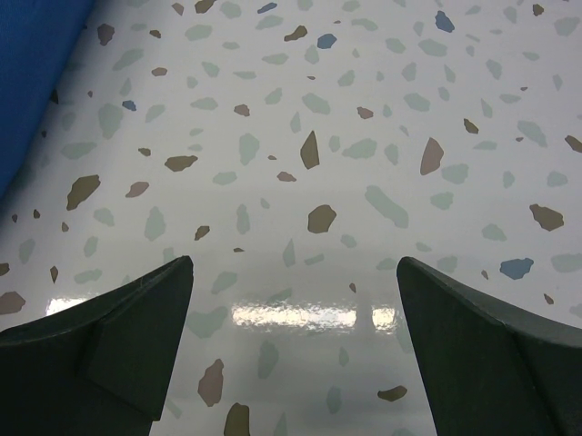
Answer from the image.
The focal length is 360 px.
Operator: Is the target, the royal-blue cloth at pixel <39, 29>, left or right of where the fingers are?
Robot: Left
